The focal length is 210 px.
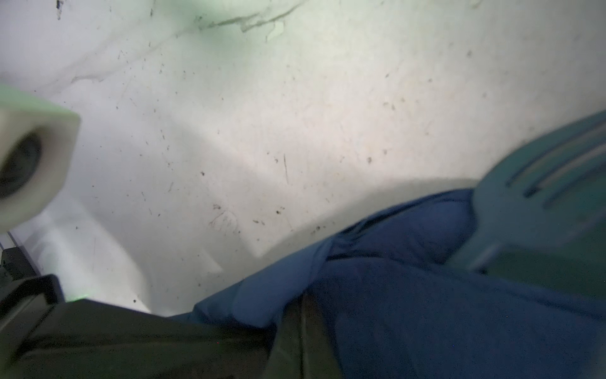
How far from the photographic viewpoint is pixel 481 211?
6.6 cm

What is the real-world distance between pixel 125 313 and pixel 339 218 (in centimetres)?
9.2

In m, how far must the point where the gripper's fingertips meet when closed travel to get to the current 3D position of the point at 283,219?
0.036

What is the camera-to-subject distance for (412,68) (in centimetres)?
7.8

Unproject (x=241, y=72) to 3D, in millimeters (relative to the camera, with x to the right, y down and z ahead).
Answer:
(-29, -53, 108)

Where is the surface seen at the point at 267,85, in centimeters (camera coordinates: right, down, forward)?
(-1.5, -4.4, 10.2)

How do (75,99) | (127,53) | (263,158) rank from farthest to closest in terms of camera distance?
(75,99) → (127,53) → (263,158)

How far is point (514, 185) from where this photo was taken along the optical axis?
0.209 feet

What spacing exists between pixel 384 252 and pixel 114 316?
0.105 meters

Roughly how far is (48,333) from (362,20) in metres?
0.151

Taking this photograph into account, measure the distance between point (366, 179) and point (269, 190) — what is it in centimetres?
4.6

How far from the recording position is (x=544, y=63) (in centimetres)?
6.4

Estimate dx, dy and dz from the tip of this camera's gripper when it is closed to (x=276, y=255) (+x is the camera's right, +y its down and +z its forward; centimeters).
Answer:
(-1.0, -1.8, 1.0)

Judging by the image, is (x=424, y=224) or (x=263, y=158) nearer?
(x=424, y=224)

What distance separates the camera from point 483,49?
7.0cm

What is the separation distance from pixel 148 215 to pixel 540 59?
199mm

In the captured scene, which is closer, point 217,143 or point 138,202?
point 217,143

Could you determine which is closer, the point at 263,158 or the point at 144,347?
the point at 144,347

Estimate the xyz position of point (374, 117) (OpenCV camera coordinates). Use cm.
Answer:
(3.0, -2.4, 8.4)

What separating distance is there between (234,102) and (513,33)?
4.33 inches

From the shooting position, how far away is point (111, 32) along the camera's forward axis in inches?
6.02

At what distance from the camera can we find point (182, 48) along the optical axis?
125 millimetres

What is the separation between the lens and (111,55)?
15.4 centimetres

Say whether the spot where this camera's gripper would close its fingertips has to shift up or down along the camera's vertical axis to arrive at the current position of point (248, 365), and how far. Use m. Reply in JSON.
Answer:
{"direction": "down", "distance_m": 0.018}

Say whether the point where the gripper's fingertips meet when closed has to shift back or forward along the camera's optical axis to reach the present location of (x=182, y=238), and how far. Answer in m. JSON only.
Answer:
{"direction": "forward", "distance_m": 0.036}

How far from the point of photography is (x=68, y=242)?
19.1 centimetres

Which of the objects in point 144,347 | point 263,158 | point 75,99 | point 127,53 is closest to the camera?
point 144,347
